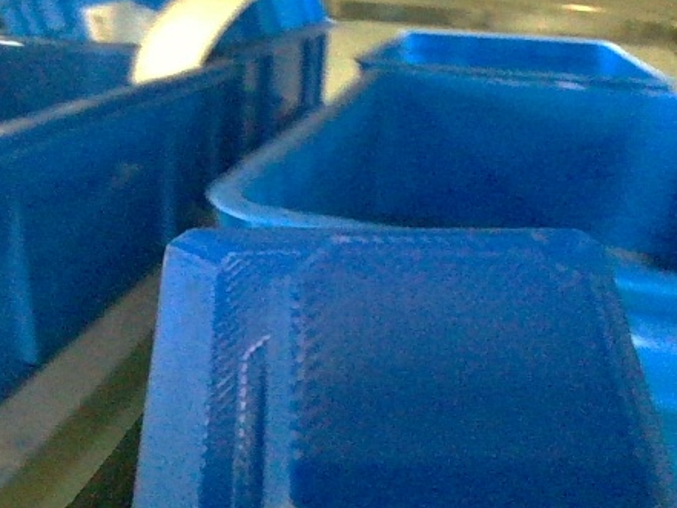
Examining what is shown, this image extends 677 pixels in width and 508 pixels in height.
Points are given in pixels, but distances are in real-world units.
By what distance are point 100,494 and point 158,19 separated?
61.1 centimetres

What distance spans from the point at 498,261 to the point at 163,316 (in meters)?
0.037

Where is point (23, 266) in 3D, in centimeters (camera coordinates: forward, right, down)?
(36.1, -18.9, 0.8)

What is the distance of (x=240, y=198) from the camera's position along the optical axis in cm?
26.8

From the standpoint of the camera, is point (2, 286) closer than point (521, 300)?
No

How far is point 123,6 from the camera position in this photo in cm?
68.8

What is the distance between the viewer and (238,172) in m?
0.301

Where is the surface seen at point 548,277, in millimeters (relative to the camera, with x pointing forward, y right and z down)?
(68, 22, 2)

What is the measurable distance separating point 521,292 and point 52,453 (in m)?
0.334

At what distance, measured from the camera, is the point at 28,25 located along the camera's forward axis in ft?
2.371

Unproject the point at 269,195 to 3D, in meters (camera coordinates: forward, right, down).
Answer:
(0.310, -0.035, -0.029)

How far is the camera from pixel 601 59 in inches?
36.62

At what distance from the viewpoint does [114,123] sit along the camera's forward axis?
430 mm

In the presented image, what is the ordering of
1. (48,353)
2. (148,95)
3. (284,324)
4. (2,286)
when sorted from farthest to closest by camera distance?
(148,95), (48,353), (2,286), (284,324)

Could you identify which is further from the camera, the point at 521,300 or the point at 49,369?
the point at 49,369

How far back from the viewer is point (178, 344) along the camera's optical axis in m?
0.067

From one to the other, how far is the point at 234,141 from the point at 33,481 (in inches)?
17.18

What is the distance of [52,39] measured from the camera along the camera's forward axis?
2.305 ft

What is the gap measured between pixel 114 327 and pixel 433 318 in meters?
0.397

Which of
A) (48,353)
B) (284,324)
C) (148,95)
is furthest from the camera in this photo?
(148,95)

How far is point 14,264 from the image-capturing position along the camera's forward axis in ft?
1.165

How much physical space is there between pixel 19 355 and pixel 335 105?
273 millimetres
